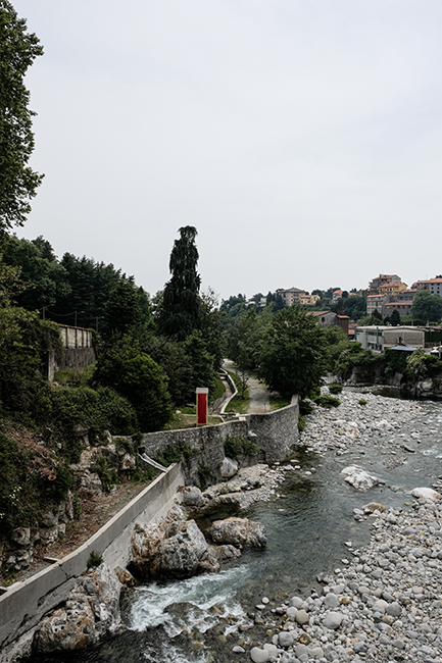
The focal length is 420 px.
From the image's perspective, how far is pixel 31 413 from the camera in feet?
46.5

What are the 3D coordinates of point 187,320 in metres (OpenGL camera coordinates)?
(-2.69, 0.86, -33.34)

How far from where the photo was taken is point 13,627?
908 cm

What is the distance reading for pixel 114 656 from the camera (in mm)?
9539

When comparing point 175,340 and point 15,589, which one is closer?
point 15,589

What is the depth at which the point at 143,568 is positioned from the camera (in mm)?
12898

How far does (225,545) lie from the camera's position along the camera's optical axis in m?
14.4

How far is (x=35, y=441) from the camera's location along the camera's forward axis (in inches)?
524

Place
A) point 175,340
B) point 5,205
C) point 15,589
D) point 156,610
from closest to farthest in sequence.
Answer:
point 15,589
point 156,610
point 5,205
point 175,340

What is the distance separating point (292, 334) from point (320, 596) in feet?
73.2

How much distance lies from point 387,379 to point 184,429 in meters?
44.0

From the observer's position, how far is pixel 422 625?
10.5m

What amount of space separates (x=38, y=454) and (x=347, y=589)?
998 cm

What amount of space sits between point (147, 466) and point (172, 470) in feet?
3.43

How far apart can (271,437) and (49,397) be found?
531 inches

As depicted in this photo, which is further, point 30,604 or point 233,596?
point 233,596

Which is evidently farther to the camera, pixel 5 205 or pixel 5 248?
pixel 5 248

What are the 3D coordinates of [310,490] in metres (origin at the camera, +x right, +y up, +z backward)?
(4.26, -7.52, -19.78)

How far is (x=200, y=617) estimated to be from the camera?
35.8 feet

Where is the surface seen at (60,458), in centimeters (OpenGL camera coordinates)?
(-525, -417, -1368)

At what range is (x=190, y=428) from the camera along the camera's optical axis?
1973 cm

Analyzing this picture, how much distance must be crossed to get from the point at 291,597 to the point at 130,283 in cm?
2486

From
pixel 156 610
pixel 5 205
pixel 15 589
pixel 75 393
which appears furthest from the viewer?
pixel 75 393
